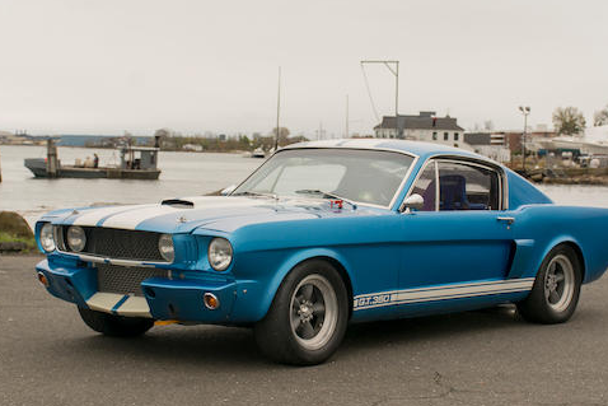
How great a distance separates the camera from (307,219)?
19.2 ft

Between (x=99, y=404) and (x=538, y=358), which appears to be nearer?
(x=99, y=404)

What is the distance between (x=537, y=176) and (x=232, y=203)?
7218 cm

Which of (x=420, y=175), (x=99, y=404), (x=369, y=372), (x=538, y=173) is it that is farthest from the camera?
(x=538, y=173)

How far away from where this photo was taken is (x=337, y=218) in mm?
6048

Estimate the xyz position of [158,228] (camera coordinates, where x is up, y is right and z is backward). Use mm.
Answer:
(-152, -867, -5603)

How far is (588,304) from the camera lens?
9129 mm

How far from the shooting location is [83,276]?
600cm

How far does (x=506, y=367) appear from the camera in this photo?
6119 mm

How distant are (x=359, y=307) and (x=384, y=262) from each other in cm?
36

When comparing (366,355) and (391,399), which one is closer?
(391,399)

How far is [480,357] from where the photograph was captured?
6.43 m

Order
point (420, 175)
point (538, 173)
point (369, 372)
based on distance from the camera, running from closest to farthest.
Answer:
point (369, 372)
point (420, 175)
point (538, 173)

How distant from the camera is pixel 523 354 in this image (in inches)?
259

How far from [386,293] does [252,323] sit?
113cm

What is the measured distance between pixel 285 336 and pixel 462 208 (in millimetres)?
2330

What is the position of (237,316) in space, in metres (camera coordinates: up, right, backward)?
(-0.67, -0.39, -5.52)

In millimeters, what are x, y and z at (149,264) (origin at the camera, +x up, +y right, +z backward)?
(-366, -927, -5646)

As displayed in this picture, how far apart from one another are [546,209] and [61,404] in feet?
14.9

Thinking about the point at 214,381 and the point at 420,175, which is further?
the point at 420,175

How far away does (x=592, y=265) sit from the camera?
8.31 m

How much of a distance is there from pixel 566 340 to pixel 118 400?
12.3 feet

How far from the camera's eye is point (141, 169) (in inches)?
3079
